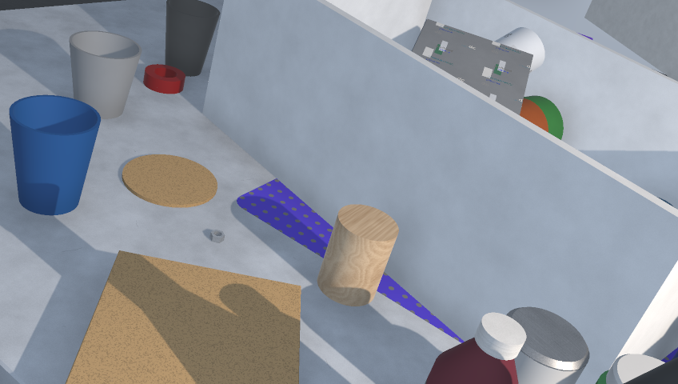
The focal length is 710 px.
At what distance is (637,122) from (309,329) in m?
0.543

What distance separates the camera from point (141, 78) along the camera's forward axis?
0.996 metres

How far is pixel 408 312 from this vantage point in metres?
0.703

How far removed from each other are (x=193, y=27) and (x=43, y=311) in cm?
53.6

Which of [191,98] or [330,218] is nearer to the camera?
[330,218]

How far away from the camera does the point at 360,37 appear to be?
720mm

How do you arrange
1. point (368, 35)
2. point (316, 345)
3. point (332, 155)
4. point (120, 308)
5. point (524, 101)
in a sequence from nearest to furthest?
1. point (120, 308)
2. point (316, 345)
3. point (368, 35)
4. point (332, 155)
5. point (524, 101)

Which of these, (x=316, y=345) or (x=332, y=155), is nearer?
(x=316, y=345)

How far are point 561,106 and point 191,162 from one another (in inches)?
20.45

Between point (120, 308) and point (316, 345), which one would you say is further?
point (316, 345)

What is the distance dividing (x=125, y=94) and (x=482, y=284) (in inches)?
19.37

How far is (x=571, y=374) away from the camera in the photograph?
1.651 ft

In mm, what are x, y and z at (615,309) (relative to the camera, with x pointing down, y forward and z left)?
(94, 568, -222)

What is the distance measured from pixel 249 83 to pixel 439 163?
0.302 metres

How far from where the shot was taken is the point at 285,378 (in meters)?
0.539

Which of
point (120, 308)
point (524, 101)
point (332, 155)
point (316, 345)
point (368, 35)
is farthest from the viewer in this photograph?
point (524, 101)

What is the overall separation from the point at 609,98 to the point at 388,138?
1.278 ft

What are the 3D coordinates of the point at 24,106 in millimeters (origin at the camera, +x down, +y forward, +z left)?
(-81, 666, 296)

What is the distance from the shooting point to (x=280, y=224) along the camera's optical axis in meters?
0.775

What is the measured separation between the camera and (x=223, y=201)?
0.784 meters

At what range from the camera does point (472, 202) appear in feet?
2.140

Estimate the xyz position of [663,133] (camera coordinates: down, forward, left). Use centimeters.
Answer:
(-7.5, 89.8, -41.2)

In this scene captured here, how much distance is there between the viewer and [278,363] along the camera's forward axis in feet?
1.806
